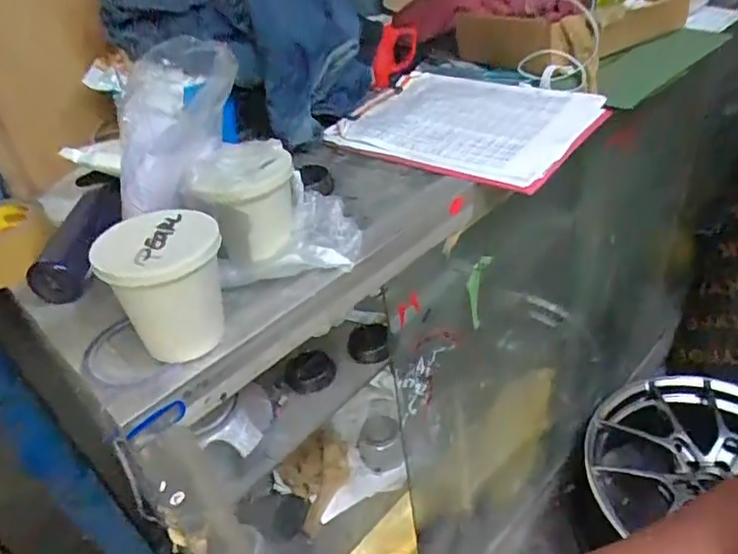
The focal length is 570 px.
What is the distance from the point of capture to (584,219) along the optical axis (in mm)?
1056

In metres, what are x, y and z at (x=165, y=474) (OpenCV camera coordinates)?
(-0.168, 0.162, 0.466)

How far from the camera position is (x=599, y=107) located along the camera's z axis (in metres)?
0.721

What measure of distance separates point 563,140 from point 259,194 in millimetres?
381

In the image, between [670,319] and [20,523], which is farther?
[670,319]

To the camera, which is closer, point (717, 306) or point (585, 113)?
point (585, 113)

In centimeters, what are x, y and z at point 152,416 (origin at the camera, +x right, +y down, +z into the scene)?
(-16.3, 10.5, 42.7)

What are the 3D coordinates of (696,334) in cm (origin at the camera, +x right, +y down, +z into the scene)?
(99.1, 17.4, 171.6)

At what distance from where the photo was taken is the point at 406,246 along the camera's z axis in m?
0.584

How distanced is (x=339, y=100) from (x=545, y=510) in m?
1.147

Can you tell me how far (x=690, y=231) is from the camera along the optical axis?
1401mm

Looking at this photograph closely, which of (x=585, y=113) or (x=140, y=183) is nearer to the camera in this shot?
(x=140, y=183)

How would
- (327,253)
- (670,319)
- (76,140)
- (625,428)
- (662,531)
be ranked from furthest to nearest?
(670,319) → (625,428) → (76,140) → (327,253) → (662,531)

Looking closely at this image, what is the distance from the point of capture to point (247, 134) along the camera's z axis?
0.788 m

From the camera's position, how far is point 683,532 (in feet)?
1.115

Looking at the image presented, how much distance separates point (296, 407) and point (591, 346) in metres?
1.006

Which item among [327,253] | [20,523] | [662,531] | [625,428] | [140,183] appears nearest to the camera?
[662,531]

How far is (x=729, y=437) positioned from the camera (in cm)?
130.1

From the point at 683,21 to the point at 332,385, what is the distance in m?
0.853

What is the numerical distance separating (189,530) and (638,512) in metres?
1.258

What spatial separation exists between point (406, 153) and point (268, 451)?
0.386m

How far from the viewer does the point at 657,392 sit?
4.631 feet

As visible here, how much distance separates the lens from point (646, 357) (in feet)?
5.205
